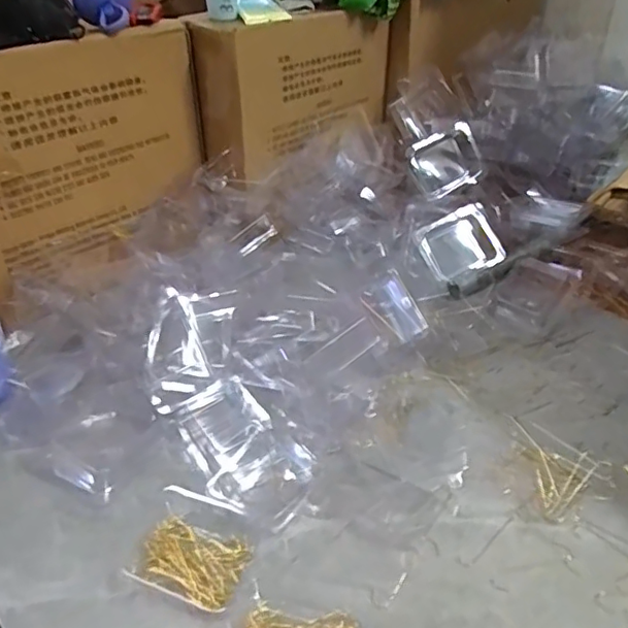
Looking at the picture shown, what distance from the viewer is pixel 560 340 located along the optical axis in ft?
1.992

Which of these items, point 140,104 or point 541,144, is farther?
point 541,144

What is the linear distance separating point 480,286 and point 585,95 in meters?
0.353

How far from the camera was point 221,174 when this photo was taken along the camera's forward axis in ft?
2.212

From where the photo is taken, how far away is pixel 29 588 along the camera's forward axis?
1.299 ft

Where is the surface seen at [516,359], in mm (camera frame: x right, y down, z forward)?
(200, 44, 582)

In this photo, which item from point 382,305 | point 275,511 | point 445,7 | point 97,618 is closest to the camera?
point 97,618

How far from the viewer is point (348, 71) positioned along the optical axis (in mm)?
760

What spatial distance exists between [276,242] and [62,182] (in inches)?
9.20

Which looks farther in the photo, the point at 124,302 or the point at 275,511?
the point at 124,302

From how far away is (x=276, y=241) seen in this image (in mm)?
650

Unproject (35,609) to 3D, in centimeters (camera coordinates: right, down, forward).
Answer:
(-17.5, 18.5, 38.4)

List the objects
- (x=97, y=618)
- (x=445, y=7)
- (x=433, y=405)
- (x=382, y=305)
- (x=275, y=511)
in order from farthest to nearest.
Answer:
(x=445, y=7) → (x=382, y=305) → (x=433, y=405) → (x=275, y=511) → (x=97, y=618)

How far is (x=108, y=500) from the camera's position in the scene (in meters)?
0.453

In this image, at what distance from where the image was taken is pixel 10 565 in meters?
0.410

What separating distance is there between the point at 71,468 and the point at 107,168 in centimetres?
32.5

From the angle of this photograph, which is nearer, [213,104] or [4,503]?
[4,503]

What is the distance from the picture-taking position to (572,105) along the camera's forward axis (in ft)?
2.617

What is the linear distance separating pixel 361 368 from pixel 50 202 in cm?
36.2

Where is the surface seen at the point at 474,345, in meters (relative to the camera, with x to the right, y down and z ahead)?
(0.161, 0.031, 0.588)

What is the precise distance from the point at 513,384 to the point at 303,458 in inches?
8.59

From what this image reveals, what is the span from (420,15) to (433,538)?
660mm

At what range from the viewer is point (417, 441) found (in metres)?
0.490
